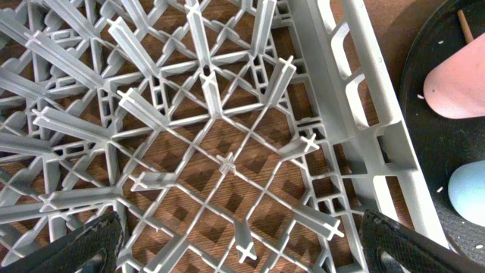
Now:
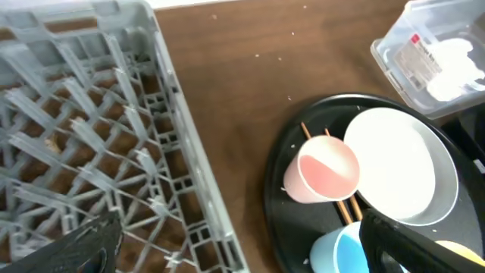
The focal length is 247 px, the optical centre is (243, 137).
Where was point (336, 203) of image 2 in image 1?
out of view
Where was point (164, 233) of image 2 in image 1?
[264, 127]
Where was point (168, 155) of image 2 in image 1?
[272, 34]
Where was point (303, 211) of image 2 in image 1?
[443, 129]
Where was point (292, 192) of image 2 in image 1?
[440, 100]
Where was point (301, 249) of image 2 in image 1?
[434, 175]
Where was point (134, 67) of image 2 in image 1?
out of view
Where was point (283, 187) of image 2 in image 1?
[421, 95]
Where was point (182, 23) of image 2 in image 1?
out of view
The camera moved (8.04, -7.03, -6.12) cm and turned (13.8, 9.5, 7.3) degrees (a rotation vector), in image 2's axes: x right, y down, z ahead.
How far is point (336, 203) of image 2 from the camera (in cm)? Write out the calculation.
Same point in image 1: out of view, so can't triangulate
Estimated depth ≈ 35.3 cm
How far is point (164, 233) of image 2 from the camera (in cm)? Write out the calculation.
Same point in image 1: (264, 127)
Lens distortion: small
Without the rotation = (264, 127) rotated by (-13.8, -9.5, -7.3) degrees = (225, 187)
Shift in x = 225 − 164 = 61 px
Pixels from centre = 225 − 243 = -18 px
Depth = (focal length × move right − pixels from centre × move ahead) / shift = (247 × 8.04 − (-18) × (-6.12)) / 61 = (1985.88 − 110.16) / 61 = 1875.72 / 61 = 30.7 cm
